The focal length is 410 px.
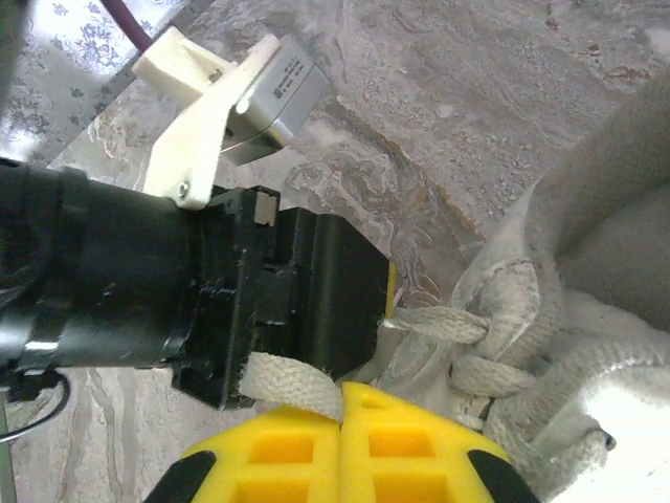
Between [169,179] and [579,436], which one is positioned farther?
[169,179]

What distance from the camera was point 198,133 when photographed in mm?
127

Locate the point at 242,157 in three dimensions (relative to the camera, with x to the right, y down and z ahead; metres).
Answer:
(-0.038, -0.038, 0.163)

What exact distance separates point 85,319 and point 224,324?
33 mm

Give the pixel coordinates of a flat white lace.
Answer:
(285,377)

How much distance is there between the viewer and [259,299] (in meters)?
0.108

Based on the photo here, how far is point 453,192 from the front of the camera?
0.223 meters

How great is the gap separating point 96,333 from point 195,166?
0.174ft

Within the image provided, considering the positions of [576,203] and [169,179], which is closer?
[576,203]

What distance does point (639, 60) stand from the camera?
0.211 meters

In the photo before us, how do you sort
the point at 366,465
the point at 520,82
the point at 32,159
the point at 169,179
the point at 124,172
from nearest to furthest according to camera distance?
the point at 366,465 → the point at 169,179 → the point at 520,82 → the point at 124,172 → the point at 32,159

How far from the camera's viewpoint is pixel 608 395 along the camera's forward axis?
0.213 ft

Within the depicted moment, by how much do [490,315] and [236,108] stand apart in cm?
10.5

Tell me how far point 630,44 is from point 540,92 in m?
0.049

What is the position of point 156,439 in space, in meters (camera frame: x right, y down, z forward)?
(-0.104, 0.108, 0.233)

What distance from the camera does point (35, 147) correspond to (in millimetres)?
491

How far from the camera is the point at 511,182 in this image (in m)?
0.211

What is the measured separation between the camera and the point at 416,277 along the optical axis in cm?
21.0
